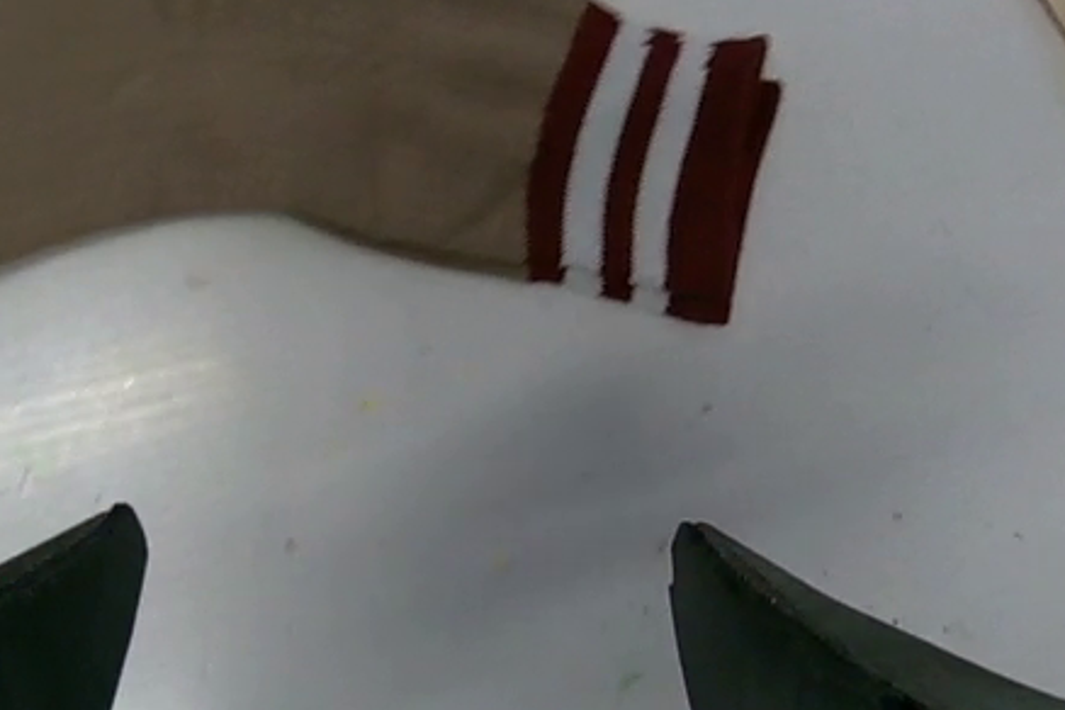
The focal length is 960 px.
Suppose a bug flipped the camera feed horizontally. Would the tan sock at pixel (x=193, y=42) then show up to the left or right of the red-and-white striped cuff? right
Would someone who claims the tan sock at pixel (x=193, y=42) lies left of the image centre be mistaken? no
